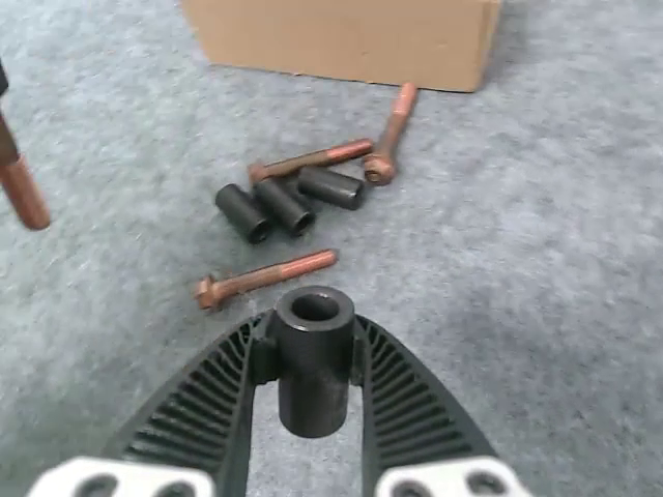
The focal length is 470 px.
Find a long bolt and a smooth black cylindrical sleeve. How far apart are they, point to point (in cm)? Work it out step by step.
Long bolt: at (212, 292), depth ≈ 24.1 cm
Smooth black cylindrical sleeve: at (242, 211), depth ≈ 25.8 cm
Offset in the image plane ≈ 4.5 cm
Depth offset = 25.8 - 24.1 = 1.7 cm
Straight-line distance = sqrt(offset in the image plane^2 + depth offset^2) = sqrt(4.5^2 + 1.7^2) = 4.8 cm
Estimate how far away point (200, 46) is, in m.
0.344
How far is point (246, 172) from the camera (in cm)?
28.9
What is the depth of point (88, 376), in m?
0.247
